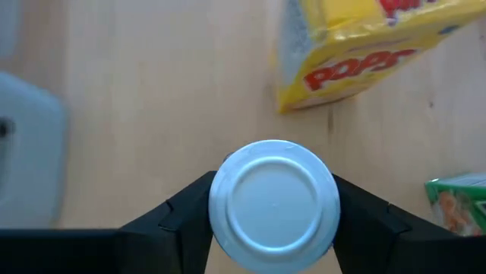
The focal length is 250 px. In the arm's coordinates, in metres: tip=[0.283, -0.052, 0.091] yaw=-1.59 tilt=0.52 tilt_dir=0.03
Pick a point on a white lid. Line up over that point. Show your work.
White lid: pixel (274, 205)
Spot straight below the gripper: (267, 182)
Offset right in the picture ≈ 0.000 m
Offset up in the picture ≈ -0.007 m
Picture right, in the arm's axes = (cos(yaw), sin(yaw)) = (cos(-1.59), sin(-1.59)) = (-0.019, -1.000)
Picture up, in the arm's axes = (-sin(yaw), cos(yaw)) = (1.000, -0.019)
Move = offset right · picture right + offset up · picture up = 0.000 · (-0.019, -1.000) + (-0.007) · (1.000, -0.019) = (-0.007, 0.000) m
Target = tip + move = (0.283, -0.052) + (-0.007, 0.000) = (0.276, -0.052) m
Distance to move = √((-0.007)² + 0.000²) = 0.007 m
Lined up already (within 0.02 m)? 0.007 < 0.02, so yes
